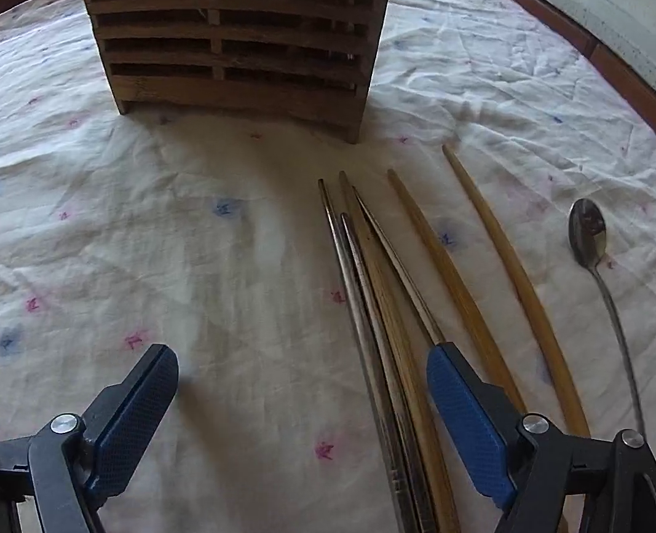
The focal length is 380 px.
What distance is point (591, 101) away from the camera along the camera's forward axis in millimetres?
262

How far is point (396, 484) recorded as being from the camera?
0.359ft

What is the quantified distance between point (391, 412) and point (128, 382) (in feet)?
0.276

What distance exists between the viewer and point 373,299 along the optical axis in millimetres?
142

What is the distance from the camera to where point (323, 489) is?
0.350ft

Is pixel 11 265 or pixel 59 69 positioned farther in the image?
pixel 59 69

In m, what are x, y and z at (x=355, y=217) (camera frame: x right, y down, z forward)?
(0.012, -0.021, 0.160)

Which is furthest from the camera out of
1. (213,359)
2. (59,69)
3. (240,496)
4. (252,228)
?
(59,69)

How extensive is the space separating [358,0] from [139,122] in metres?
0.133

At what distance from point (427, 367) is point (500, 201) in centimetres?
10.3

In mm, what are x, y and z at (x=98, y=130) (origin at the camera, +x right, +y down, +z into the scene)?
(-126, -75, 173)

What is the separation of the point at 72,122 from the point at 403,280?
20.1cm

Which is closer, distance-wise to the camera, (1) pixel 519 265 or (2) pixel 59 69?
(1) pixel 519 265

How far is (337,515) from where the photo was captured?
0.336ft

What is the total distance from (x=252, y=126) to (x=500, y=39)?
0.281m

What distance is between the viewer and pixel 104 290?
12.9cm

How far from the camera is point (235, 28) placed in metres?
0.139

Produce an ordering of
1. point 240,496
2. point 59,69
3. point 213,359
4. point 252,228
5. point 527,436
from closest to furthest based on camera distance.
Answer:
point 527,436 → point 240,496 → point 213,359 → point 252,228 → point 59,69

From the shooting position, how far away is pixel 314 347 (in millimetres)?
131

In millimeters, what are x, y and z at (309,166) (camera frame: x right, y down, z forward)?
(-8, -46, 173)

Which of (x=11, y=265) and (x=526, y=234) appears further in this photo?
(x=526, y=234)

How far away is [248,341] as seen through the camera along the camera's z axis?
5.07 inches

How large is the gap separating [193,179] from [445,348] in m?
0.127
